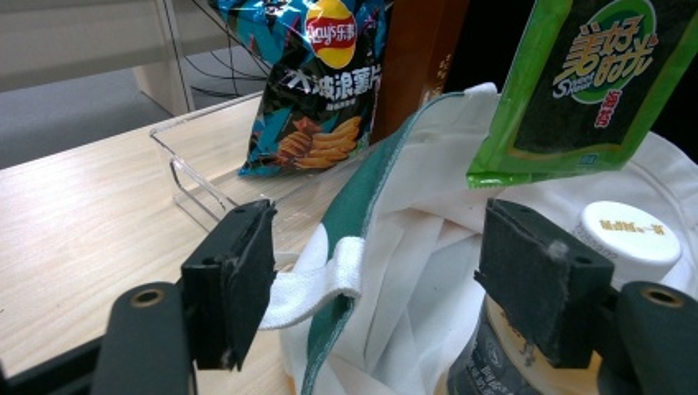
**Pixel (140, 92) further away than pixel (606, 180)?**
yes

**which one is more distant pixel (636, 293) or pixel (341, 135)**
pixel (341, 135)

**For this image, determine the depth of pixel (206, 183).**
0.275 metres

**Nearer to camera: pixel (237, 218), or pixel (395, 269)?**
pixel (237, 218)

